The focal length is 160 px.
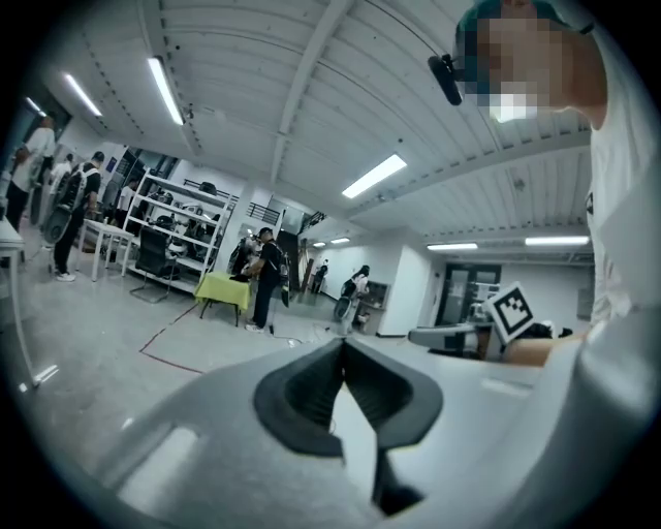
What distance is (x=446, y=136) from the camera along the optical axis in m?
1.463

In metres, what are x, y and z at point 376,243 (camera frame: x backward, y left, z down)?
(-4.746, -1.274, -0.637)

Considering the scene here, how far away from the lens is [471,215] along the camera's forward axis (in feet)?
9.178

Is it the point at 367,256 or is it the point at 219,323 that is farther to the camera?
the point at 367,256

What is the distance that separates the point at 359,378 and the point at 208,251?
10.054 feet

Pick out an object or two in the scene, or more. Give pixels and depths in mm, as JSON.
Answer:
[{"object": "yellow-draped table", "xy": [223, 289], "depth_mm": 1851}]

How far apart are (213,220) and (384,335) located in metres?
4.606

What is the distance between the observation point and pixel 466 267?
15.232 feet

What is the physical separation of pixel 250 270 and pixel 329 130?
94.66 inches

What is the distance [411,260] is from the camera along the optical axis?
164.94 inches

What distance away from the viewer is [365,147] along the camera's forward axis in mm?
2103

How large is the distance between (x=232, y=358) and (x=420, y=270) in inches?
191.48

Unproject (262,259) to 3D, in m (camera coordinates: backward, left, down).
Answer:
(-2.112, 1.046, -0.055)

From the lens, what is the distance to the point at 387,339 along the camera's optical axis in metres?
3.661

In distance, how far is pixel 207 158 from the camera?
2627mm

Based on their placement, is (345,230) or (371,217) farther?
(345,230)

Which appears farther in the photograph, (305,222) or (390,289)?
(305,222)

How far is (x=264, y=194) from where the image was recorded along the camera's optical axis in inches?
189.33
